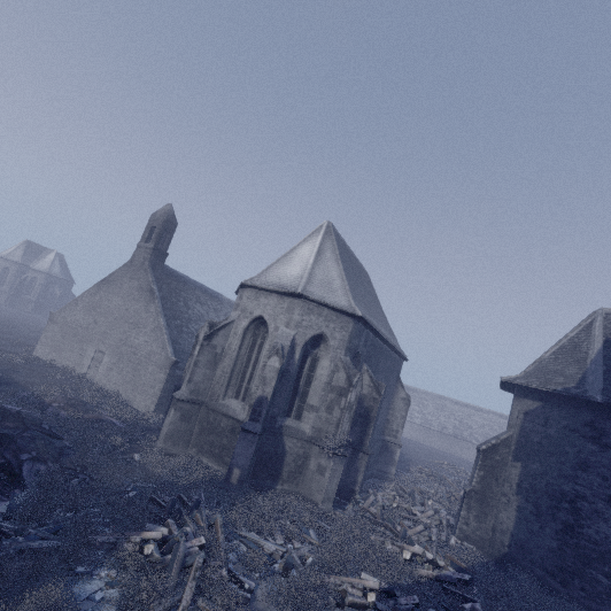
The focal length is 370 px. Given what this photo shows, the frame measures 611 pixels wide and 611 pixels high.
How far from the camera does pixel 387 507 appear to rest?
53.2 feet

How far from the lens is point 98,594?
618cm

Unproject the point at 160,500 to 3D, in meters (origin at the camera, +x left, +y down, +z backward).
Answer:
(3.86, 5.17, -9.58)

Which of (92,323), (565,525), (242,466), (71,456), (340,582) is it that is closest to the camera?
(340,582)

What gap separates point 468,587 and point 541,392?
8.56 m

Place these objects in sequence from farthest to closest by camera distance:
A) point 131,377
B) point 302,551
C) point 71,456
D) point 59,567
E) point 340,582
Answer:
point 131,377, point 71,456, point 302,551, point 340,582, point 59,567

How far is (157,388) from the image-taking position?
20061 mm

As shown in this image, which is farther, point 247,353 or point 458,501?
point 458,501

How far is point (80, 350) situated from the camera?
24.6m

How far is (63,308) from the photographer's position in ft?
87.2

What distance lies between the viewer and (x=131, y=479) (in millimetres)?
10644

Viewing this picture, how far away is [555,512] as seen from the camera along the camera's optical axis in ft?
44.7

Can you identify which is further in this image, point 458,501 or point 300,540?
point 458,501

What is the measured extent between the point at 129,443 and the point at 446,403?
6392 centimetres

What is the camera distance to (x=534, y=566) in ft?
44.6

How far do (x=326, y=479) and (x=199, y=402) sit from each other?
18.8ft

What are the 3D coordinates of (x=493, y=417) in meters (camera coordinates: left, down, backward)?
(-32.35, 19.50, -64.34)

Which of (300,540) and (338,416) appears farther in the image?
(338,416)

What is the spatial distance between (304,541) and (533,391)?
38.1 ft

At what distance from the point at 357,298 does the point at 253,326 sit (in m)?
5.18

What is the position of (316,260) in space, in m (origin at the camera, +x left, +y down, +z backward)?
(-0.45, -1.99, -16.44)

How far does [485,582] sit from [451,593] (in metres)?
2.43

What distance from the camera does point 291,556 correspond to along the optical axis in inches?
369
